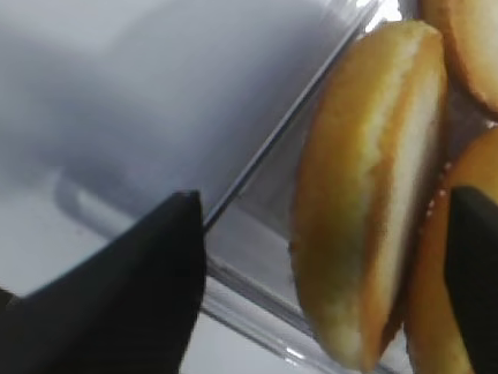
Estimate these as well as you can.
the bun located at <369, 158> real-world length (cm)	8.2
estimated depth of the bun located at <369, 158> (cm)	12.2
